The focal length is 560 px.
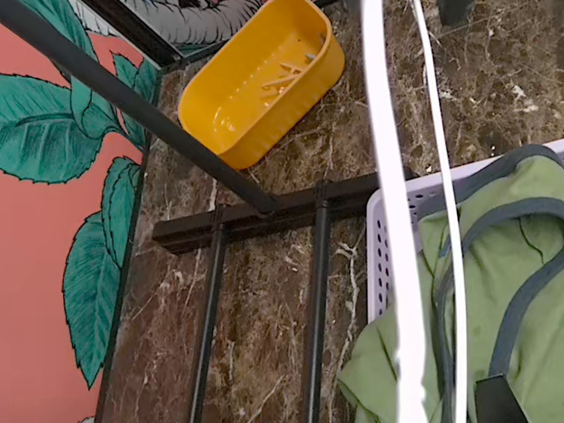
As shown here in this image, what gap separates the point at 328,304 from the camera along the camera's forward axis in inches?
25.70

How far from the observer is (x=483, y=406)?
39.1cm

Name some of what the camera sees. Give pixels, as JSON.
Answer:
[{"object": "white hanger", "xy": [388, 190]}, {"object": "yellow tray", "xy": [233, 111]}]

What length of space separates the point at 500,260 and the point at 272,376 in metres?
0.321

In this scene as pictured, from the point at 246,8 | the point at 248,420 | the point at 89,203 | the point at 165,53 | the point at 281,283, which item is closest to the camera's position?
the point at 248,420

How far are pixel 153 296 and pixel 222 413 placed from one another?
211 millimetres

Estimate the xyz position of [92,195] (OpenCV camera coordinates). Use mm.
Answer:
(-274, -25, 921)

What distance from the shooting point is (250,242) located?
763mm

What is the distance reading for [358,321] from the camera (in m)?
0.623

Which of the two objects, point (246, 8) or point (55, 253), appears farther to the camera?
point (246, 8)

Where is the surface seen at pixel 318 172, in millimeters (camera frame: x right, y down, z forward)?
(53, -48, 739)

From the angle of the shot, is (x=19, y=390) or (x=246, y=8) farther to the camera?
(x=246, y=8)

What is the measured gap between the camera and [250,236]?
2.497ft

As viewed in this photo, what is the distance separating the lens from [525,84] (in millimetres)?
603

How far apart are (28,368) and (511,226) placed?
0.628 m

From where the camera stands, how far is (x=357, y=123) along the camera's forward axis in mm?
733

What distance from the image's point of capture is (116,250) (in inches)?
36.68

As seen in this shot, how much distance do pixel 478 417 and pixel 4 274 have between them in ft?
2.061
